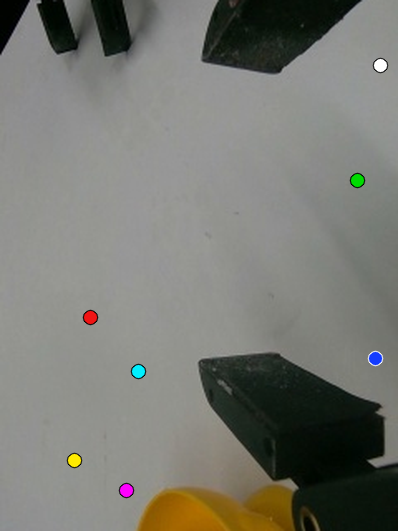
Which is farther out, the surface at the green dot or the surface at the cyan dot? the surface at the cyan dot
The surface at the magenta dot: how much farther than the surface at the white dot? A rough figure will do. 62 mm
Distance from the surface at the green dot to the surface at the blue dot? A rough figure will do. 81 mm
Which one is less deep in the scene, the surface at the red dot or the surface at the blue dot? the surface at the blue dot
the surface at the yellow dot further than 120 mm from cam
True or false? true
